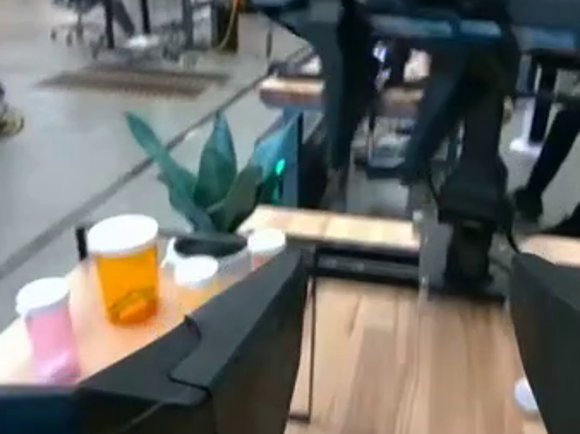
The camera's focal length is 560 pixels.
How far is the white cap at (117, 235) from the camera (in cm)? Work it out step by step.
Physical span ≈ 4.6 cm
Endpoints: (88, 235), (157, 235)
Span in the image = 157 − 88 = 69 px
Depth = focal length × physical span / span in the image = 560 × 4.6 / 69 = 37.3 cm
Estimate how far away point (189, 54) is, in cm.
583.6
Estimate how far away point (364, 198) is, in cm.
277.7
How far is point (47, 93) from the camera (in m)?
4.523
